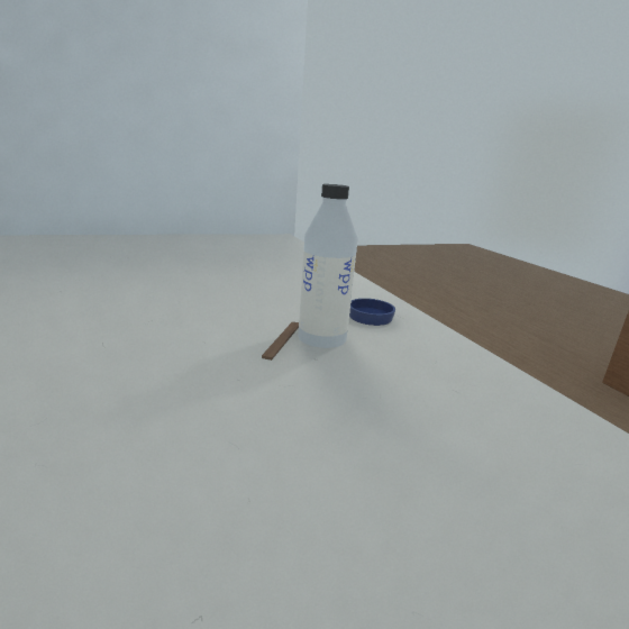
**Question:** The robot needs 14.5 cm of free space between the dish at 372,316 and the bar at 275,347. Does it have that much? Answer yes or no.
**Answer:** no

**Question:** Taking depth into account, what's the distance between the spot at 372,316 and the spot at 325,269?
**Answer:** roughly 13.4 cm

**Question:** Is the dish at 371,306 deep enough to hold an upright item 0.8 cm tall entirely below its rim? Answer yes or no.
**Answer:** yes

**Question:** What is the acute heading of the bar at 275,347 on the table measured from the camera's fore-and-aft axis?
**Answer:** roughly 14 deg

